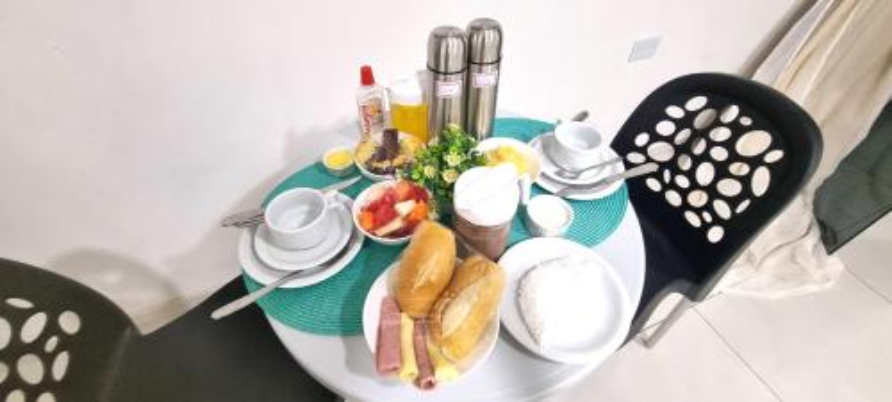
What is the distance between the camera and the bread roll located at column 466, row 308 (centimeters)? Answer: The distance from the camera to the bread roll located at column 466, row 308 is 63cm.
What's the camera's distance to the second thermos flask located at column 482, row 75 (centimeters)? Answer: In this image, the depth of the second thermos flask located at column 482, row 75 is roughly 87cm.
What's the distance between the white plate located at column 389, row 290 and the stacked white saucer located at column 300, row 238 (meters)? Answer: Going straight from the white plate located at column 389, row 290 to the stacked white saucer located at column 300, row 238 covers 0.16m.
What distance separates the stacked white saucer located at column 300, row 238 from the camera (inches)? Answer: The stacked white saucer located at column 300, row 238 sits 29in from the camera.
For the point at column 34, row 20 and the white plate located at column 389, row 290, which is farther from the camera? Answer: Given the point at column 34, row 20 and the white plate located at column 389, row 290, the farther one from the lens is the point at column 34, row 20.
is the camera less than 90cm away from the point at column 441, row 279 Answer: Yes
